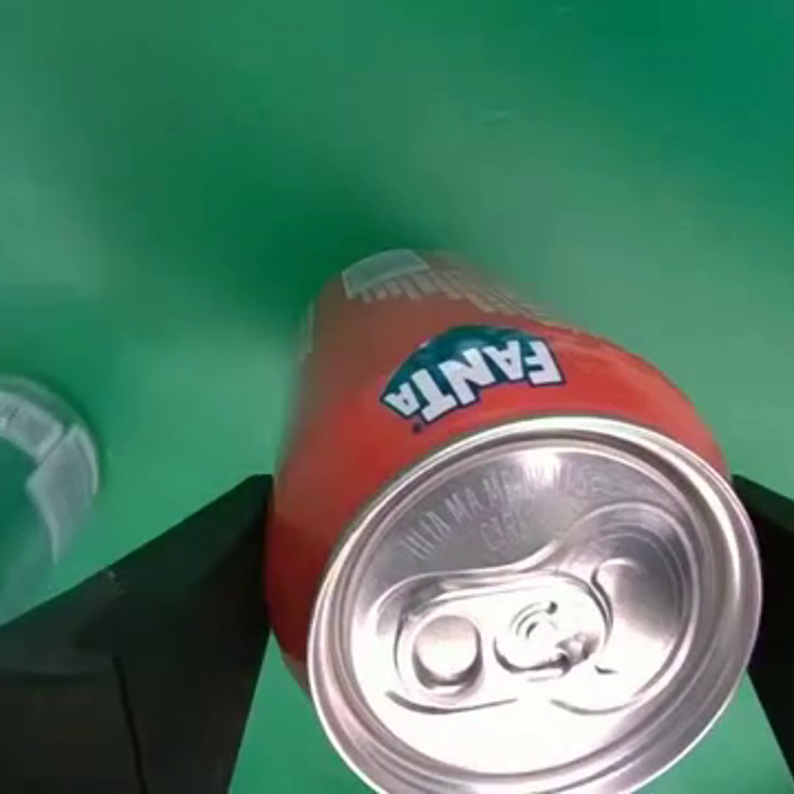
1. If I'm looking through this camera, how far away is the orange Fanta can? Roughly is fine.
3 inches
